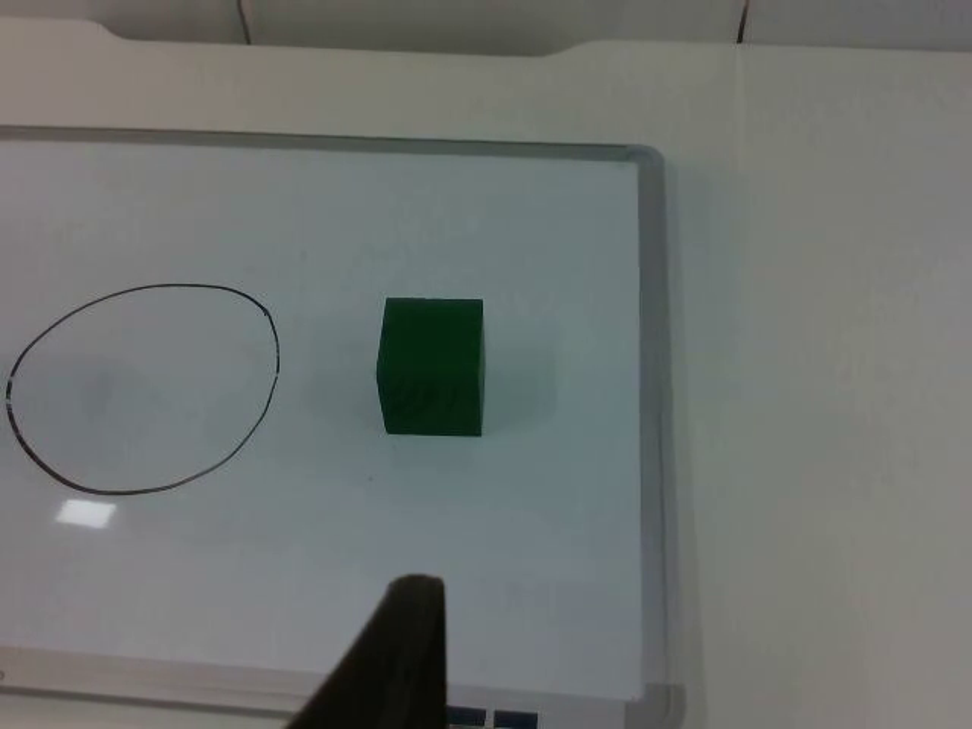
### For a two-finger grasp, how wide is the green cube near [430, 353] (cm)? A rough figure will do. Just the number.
5

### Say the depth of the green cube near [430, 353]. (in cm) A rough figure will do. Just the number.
43

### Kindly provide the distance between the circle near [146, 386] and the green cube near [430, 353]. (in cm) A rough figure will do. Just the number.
17

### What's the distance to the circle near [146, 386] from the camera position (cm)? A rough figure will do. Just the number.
50

